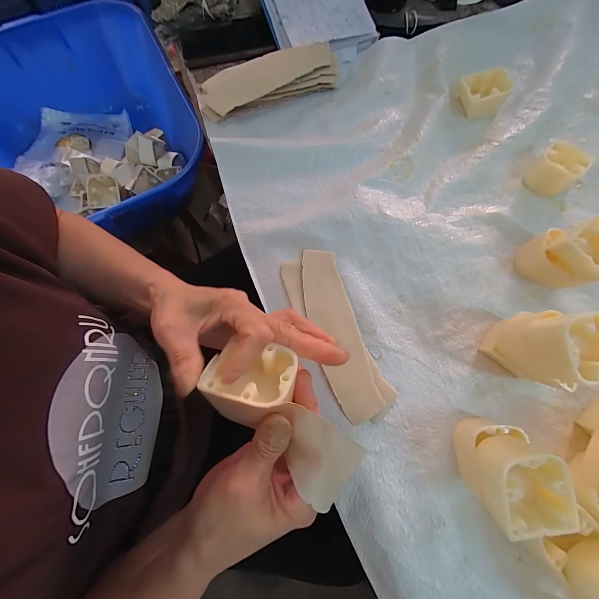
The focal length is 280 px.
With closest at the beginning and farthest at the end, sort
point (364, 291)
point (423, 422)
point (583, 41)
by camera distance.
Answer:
point (423, 422) → point (364, 291) → point (583, 41)

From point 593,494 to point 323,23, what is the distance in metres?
0.635

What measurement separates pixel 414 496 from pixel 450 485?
1.36 inches

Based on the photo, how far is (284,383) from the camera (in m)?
0.186

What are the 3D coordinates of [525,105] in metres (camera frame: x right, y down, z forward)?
(0.316, -0.272, 0.394)

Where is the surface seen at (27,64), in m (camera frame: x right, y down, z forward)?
(-0.649, -0.561, 0.671)

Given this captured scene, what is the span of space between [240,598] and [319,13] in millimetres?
1353

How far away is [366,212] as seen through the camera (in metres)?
0.327

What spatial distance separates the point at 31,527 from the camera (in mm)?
162

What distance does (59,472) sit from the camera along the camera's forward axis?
0.594ft

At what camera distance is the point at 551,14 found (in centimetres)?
45.5

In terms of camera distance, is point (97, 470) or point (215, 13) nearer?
point (97, 470)

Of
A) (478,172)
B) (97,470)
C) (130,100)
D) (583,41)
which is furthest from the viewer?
(130,100)

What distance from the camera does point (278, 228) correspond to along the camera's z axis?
13.15 inches

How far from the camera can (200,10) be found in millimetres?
453

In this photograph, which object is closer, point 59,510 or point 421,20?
point 59,510

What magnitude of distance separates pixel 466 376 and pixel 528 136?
340 millimetres

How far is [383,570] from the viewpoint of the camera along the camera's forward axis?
0.804 feet

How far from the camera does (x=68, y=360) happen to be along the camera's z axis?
202 millimetres

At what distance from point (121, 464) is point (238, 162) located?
1.142ft

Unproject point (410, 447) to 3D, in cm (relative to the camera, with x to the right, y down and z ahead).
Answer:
(10.3, 13.8, 26.2)

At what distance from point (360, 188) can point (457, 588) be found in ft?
1.283
